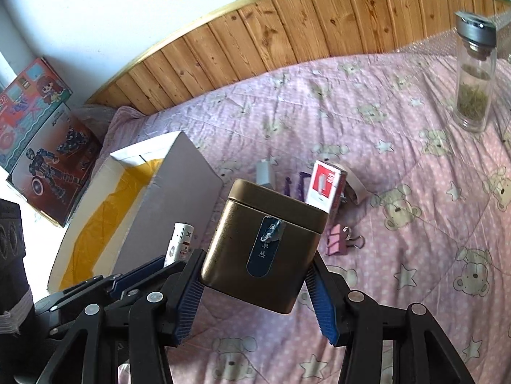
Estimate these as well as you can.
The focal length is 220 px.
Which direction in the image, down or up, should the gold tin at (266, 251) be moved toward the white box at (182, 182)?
up
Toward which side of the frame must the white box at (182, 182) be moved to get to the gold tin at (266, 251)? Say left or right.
right
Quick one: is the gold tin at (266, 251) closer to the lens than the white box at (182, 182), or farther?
closer
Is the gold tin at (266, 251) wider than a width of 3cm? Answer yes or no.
yes
